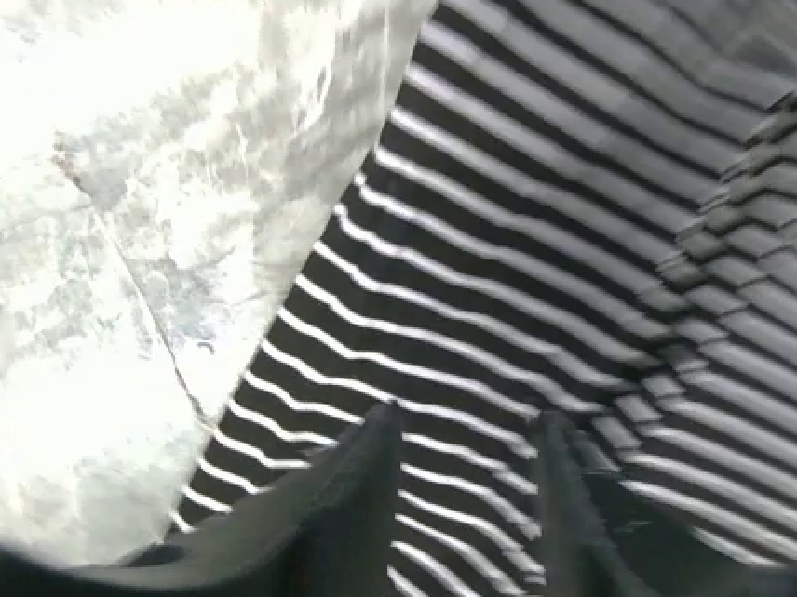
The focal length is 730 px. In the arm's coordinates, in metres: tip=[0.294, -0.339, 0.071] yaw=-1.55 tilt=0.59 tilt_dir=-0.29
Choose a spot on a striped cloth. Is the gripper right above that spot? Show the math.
Striped cloth: at (729, 160)
Where the gripper would land: (436, 340)
Error right in the image ≈ 0.077 m
Error up in the image ≈ 0.048 m
Image right, in the arm's axes = (cos(yaw), sin(yaw)) = (cos(-1.55), sin(-1.55)) = (0.021, -1.000)
Image up, in the arm's axes = (-sin(yaw), cos(yaw)) = (1.000, 0.021)
Move = error right * image right + error up * image up = 0.077 * (0.021, -1.000) + 0.048 * (1.000, 0.021) = (0.050, -0.076) m
New position = tip + move = (0.294, -0.339) + (0.050, -0.076) = (0.344, -0.415) m
Length of the move = sqrt(0.050^2 + (-0.076)^2) = 0.091 m
Lined up (within 0.02 m)? 0.091 >= 0.02, so no
